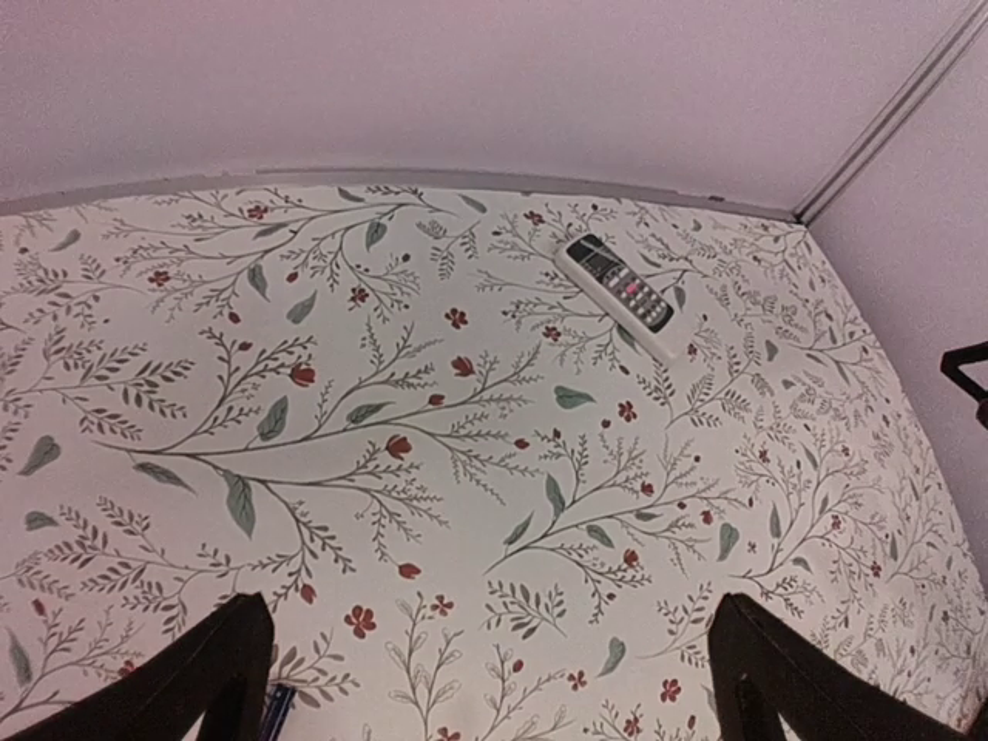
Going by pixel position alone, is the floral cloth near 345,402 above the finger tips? yes
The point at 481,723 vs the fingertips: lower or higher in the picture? lower
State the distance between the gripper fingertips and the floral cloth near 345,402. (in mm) 238 mm
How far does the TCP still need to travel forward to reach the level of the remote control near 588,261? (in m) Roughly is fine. 0.36 m
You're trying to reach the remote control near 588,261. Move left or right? right
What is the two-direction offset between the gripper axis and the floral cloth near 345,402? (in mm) left by 89 mm; down by 66 mm
